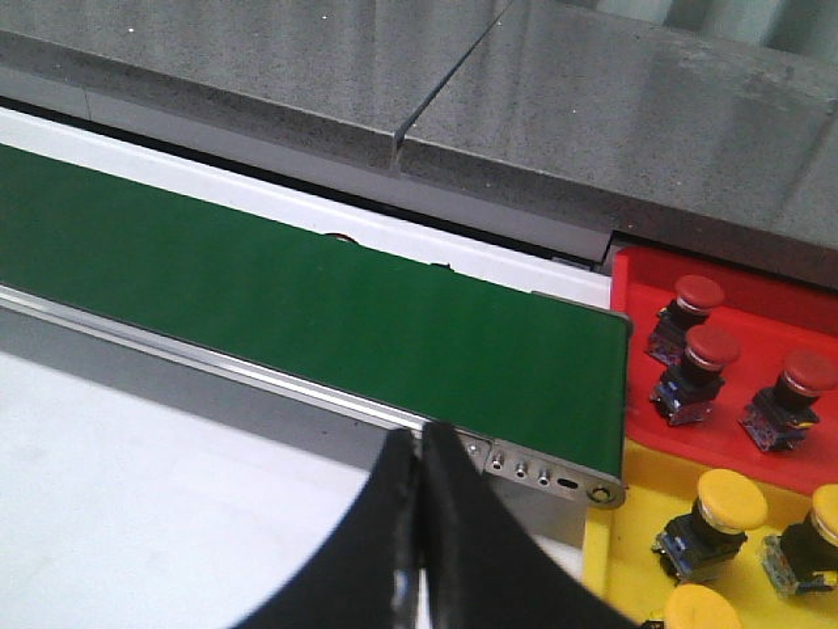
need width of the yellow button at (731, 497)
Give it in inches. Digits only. 1.4
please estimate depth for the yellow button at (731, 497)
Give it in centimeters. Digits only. 36.1
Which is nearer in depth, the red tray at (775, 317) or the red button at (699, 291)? red button
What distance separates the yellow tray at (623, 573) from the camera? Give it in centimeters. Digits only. 40.3
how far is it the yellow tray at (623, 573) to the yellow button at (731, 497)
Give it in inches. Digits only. 3.4
